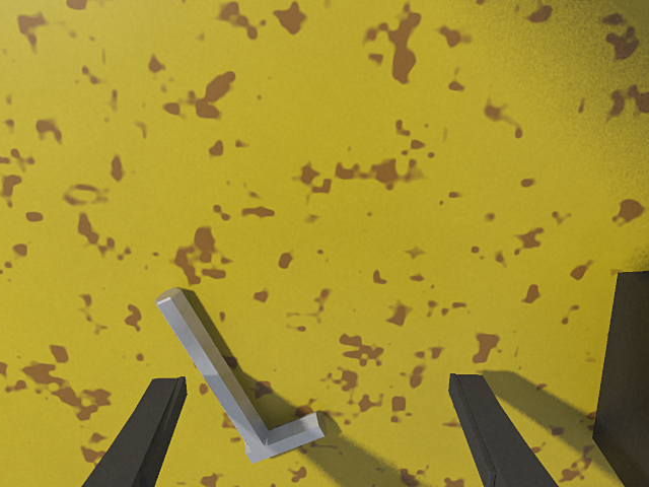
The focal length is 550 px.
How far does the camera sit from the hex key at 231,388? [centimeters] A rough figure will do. 15 centimeters
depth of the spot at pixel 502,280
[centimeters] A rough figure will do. 15 centimeters
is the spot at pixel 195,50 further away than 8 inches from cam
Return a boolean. false
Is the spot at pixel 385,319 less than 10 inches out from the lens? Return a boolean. true
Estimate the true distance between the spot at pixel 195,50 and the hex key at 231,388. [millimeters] 88 millimeters
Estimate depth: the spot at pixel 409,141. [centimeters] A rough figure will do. 13 centimeters
